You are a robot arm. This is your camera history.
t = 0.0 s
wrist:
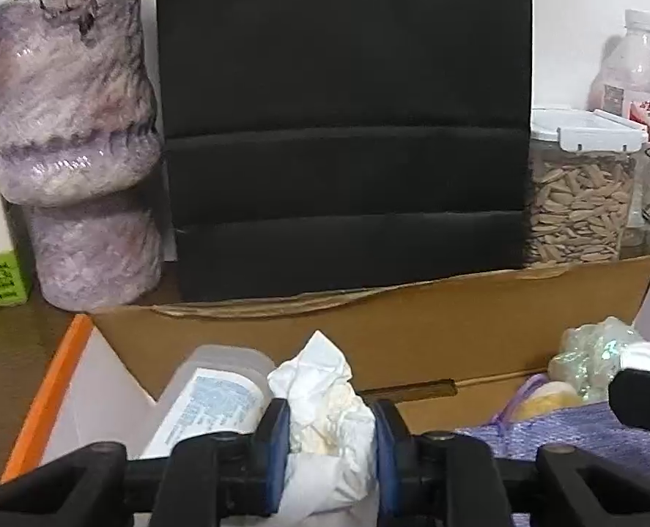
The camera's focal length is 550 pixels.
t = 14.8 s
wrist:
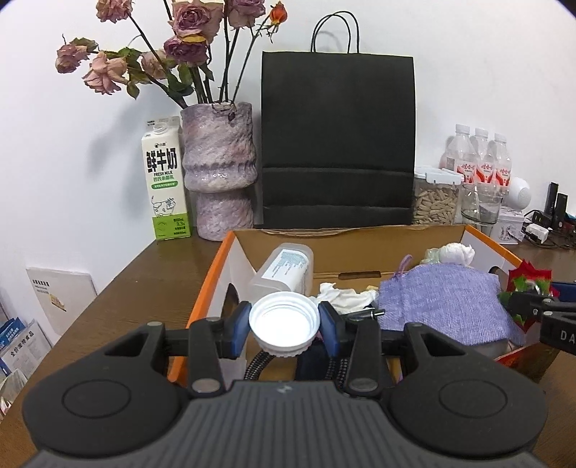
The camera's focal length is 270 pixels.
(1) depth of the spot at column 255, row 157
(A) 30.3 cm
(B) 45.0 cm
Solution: B
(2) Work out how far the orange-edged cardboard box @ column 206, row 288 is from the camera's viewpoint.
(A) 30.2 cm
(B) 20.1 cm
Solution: B
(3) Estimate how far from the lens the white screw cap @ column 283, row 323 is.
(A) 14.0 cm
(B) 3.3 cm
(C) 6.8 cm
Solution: A
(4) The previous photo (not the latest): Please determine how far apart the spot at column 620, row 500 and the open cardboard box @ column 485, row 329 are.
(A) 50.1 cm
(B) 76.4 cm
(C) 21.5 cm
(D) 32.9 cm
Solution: C
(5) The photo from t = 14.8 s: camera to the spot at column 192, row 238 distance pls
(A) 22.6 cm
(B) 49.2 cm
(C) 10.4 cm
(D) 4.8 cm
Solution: B
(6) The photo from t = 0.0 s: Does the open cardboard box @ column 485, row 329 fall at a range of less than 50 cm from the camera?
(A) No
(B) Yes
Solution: B
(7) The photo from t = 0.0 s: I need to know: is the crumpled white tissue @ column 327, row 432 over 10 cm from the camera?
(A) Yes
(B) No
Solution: A
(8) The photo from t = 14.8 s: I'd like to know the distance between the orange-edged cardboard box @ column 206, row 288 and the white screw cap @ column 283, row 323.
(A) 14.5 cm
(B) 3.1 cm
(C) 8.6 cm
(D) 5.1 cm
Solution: C
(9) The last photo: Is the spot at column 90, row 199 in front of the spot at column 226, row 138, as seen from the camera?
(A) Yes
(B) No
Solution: B
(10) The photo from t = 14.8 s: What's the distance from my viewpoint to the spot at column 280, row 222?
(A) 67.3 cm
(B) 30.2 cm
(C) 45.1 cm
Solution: C
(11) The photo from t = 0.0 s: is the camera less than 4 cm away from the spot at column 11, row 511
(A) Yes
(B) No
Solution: B
